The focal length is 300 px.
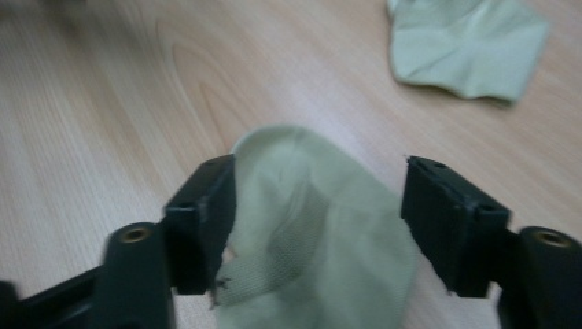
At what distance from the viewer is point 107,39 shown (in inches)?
7.71

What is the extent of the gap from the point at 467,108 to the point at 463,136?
0.069ft

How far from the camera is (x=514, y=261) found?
6.3 centimetres

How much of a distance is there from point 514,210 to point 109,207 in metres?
0.205

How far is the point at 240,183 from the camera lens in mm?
152

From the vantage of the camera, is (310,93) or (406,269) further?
(310,93)

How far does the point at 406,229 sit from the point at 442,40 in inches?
5.07

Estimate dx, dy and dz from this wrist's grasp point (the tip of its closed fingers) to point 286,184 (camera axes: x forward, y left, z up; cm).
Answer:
(3.8, 1.1, -0.4)

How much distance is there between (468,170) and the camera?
0.531 ft

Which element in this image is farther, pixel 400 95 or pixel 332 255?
pixel 400 95

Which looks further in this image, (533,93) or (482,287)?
(533,93)

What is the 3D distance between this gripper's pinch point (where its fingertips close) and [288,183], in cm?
3.9

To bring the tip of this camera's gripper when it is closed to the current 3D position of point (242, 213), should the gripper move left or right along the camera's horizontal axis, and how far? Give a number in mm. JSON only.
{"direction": "left", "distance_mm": 33}

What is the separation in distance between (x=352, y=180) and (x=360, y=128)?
0.035 m

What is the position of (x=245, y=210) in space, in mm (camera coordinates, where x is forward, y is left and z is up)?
(147, 22, -23)

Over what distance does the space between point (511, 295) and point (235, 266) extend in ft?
0.348

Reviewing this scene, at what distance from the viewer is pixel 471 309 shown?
131 mm

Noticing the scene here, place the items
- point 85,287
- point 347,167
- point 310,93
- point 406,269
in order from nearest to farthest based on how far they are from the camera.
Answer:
point 85,287 → point 406,269 → point 347,167 → point 310,93

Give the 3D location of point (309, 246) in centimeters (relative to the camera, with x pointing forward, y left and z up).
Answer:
(13.9, -0.9, -3.8)

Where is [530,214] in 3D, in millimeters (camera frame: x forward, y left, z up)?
(152, -123, -26)

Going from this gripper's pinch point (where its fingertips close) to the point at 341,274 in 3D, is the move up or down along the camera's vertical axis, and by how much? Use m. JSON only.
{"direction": "down", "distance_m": 0.044}

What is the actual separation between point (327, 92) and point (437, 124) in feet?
0.220

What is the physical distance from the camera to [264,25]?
0.676 ft

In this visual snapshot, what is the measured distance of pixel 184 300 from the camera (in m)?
0.127

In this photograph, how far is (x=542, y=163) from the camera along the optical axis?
0.541ft

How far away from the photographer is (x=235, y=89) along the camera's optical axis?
0.595 ft

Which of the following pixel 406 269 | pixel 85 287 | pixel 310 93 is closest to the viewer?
pixel 85 287
